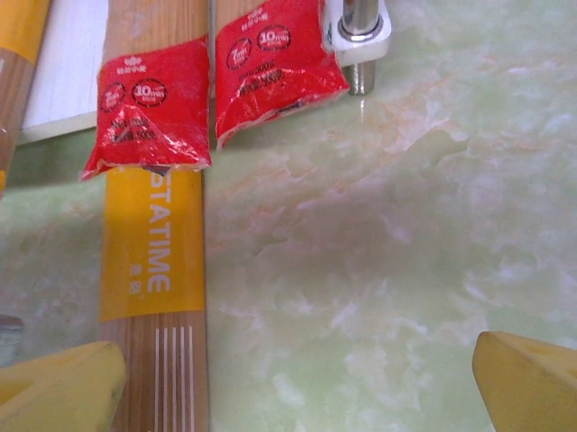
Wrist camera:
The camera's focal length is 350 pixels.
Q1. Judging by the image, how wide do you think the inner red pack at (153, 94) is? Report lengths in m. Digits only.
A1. 0.068

